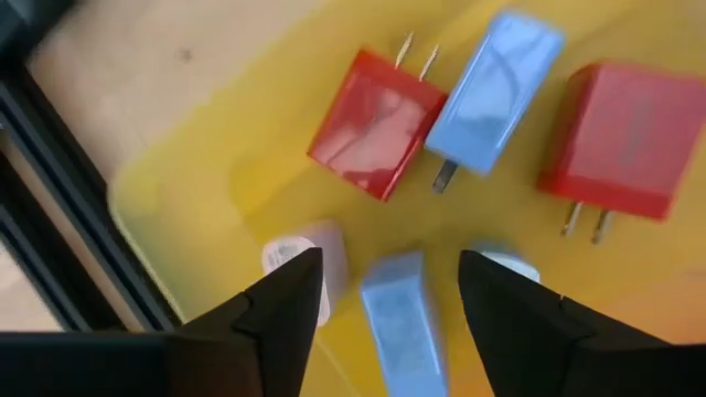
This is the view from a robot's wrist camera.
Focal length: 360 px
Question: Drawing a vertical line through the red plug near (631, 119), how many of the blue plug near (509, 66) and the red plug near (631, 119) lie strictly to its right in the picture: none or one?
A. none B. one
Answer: A

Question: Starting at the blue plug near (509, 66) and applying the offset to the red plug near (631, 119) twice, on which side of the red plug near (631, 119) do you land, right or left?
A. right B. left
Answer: A

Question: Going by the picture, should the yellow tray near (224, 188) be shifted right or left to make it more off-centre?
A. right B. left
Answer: B

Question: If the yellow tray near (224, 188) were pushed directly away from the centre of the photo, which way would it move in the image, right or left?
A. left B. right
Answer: A

